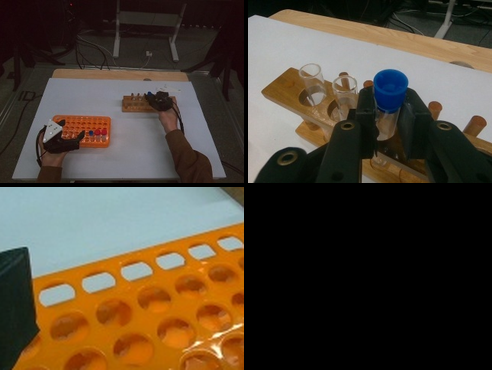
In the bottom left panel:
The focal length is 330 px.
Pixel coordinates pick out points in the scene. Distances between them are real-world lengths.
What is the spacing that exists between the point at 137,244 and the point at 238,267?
0.353 feet

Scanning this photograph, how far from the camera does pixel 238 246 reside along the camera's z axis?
23.3cm

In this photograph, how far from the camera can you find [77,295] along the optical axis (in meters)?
0.17

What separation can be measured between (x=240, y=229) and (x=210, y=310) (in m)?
0.07

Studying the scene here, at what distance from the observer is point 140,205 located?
1.048ft

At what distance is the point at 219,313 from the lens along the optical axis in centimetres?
17.1

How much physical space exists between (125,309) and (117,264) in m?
0.03

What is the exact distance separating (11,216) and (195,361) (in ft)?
0.74

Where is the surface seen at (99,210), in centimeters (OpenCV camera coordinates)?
(-2.1, -6.6, 31.3)

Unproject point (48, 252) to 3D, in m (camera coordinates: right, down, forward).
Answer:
(-0.058, -0.022, 0.271)

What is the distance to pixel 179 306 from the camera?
16.9cm

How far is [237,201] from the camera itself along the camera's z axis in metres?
0.33

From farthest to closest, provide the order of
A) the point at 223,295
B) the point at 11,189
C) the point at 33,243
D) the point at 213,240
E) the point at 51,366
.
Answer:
the point at 11,189, the point at 33,243, the point at 213,240, the point at 223,295, the point at 51,366

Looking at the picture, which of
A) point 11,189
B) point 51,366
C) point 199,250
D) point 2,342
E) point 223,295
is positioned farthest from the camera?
point 11,189

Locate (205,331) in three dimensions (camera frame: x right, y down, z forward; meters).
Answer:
(0.041, 0.026, 0.157)

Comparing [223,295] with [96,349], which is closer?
[96,349]

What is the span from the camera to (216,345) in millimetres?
152

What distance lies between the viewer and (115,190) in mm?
338

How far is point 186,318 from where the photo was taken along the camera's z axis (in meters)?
0.16

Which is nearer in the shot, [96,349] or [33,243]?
[96,349]

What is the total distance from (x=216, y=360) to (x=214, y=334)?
1.4cm

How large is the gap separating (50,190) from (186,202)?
0.14 meters

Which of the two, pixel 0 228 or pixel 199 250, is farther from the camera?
pixel 0 228
